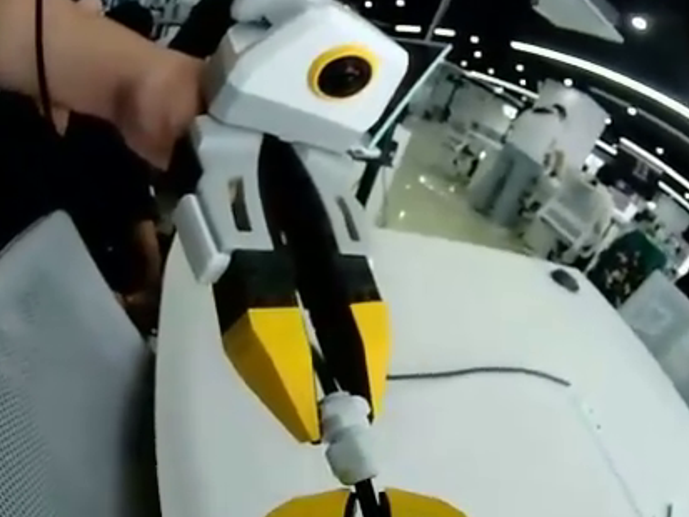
Of the pair pixel column 422, row 205 and pixel column 369, row 180, the one farther out is pixel column 422, row 205.
Looking through the camera, pixel column 90, row 292 is about 0.8 ft away.
Between pixel column 411, row 204 and pixel column 601, row 105, the object deeper in the scene is pixel column 601, row 105.
Pixel column 90, row 292 and pixel column 411, row 204 are 9.9 ft apart.
Looking through the camera, pixel column 584, row 117 is about 13.5 ft away.
From the lens, pixel column 521, row 349 is about 1.7 ft away.
Taking depth into account, pixel column 422, row 205 and pixel column 521, row 349 are 9.1 ft apart.
